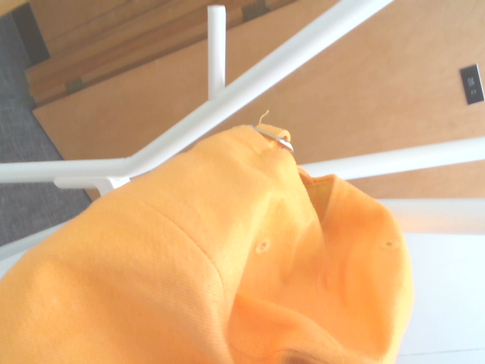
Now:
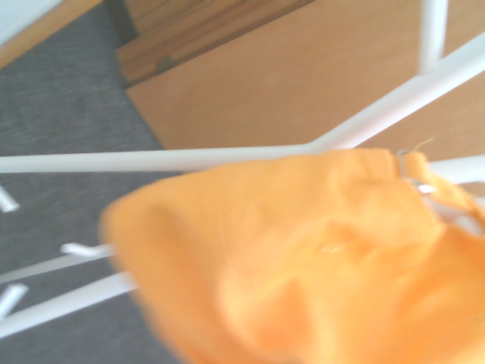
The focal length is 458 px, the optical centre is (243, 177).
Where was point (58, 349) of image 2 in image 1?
out of view
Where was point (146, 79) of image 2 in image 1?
[55, 100]
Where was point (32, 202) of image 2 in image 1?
out of view
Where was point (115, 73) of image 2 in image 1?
[22, 93]
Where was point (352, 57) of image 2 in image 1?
hidden
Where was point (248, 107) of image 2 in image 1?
[157, 132]
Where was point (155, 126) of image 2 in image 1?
[63, 148]
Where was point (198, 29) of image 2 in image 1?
[110, 55]
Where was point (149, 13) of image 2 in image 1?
[60, 35]
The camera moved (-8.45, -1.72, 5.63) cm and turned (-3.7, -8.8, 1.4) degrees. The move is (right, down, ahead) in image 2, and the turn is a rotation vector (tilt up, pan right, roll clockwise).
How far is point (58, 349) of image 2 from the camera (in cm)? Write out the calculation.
Match in image 1: out of view, so can't triangulate
Depth ≈ 149.4 cm
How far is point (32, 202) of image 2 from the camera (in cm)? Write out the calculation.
Match in image 1: out of view, so can't triangulate
Depth ≈ 157.2 cm
